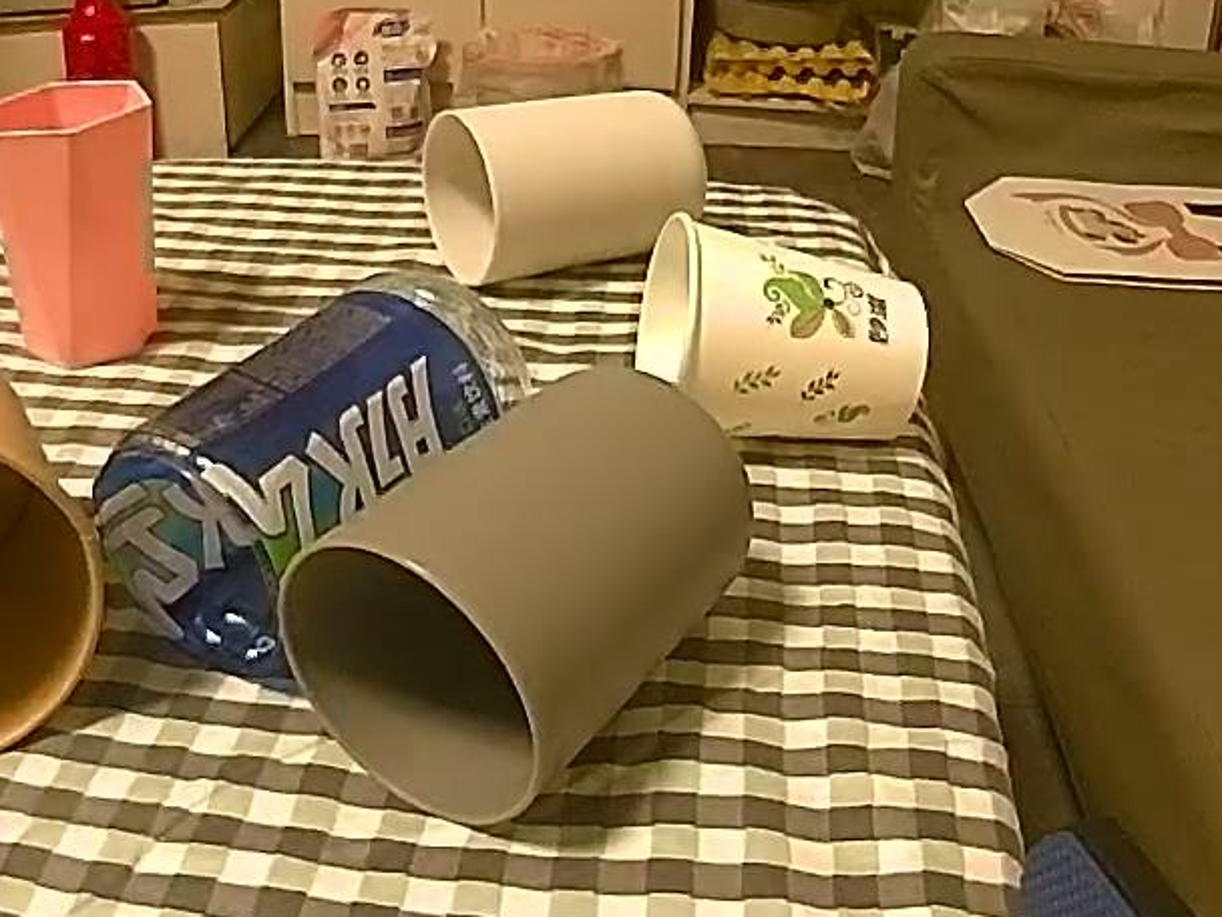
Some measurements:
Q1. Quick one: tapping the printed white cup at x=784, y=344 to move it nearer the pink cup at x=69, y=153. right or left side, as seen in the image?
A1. Right

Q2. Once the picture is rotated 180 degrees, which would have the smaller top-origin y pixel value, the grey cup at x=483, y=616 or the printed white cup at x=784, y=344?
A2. The grey cup

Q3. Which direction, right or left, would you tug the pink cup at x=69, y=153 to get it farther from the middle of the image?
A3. Left

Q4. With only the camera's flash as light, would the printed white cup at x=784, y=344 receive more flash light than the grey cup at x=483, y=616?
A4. No

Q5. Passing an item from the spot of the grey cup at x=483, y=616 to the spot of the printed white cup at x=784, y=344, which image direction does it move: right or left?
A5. Right

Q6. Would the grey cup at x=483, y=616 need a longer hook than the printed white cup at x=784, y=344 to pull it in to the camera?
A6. No

